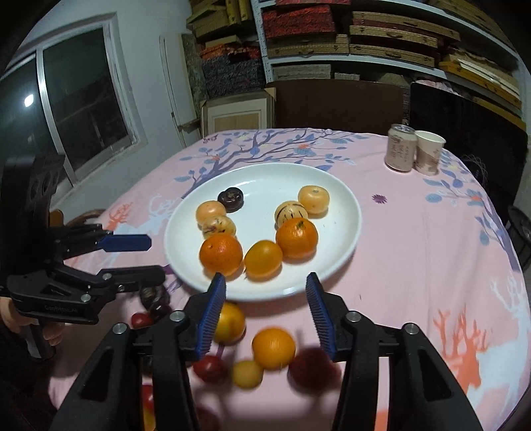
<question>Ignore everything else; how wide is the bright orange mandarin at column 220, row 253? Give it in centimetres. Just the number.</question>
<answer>4.5</answer>
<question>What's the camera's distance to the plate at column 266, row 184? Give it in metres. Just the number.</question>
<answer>0.346</answer>
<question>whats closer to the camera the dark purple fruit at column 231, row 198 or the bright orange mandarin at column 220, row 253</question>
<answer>bright orange mandarin</answer>
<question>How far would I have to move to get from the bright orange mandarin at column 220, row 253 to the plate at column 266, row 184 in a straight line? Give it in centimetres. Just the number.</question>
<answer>18.2</answer>
